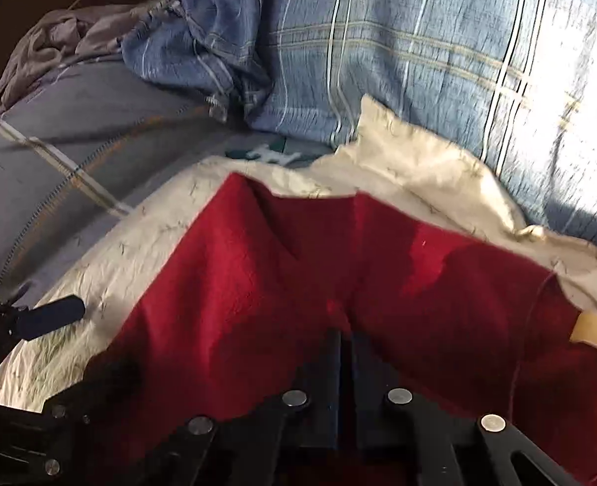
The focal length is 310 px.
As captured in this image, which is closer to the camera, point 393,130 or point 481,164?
point 481,164

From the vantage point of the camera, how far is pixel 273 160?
0.274 m

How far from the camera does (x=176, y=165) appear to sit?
0.298 metres

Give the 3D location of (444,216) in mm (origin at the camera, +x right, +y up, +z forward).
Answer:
(94, 18, 180)

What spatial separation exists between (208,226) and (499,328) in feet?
0.470

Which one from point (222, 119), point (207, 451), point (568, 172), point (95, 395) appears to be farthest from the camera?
point (222, 119)

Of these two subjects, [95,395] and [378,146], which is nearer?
[95,395]

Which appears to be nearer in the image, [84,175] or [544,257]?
[544,257]

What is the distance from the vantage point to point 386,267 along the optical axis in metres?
0.134

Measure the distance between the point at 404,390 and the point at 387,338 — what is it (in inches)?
1.59

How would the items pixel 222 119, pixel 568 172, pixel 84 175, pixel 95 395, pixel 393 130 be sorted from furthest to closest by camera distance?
1. pixel 222 119
2. pixel 84 175
3. pixel 393 130
4. pixel 568 172
5. pixel 95 395

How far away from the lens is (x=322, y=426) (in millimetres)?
64

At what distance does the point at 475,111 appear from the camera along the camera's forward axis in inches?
6.31

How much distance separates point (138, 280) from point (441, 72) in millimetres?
241

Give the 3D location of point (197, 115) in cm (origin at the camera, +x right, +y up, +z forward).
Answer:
(-11.5, 14.0, 30.3)

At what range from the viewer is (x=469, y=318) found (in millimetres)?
113

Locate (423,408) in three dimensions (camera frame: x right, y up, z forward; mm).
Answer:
(31, -43, 65)

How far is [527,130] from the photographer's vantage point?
0.455 feet

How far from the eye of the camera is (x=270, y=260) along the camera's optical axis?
128 mm

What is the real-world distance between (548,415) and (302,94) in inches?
12.27

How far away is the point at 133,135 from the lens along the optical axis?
273 millimetres

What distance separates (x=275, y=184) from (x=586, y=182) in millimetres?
213

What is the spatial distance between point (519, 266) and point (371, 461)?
0.122 meters
